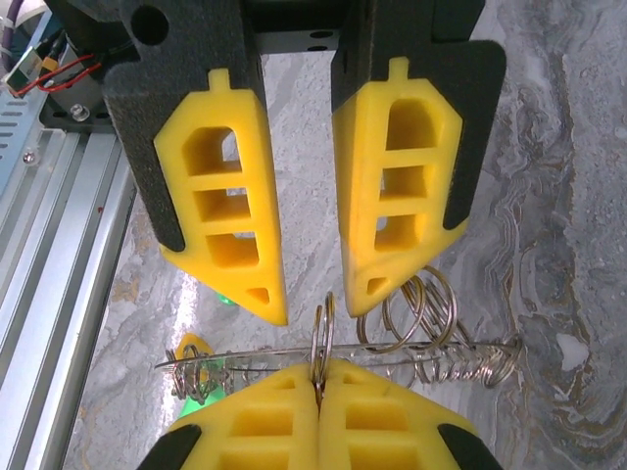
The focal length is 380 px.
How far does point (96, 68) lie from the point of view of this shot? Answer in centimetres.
31.7 centimetres
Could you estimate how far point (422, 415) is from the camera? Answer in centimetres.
6.5 centimetres
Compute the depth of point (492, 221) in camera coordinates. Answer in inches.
10.4 inches
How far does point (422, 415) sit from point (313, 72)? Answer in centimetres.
30.9 centimetres
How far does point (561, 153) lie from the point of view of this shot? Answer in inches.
11.2 inches
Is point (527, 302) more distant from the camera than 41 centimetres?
no
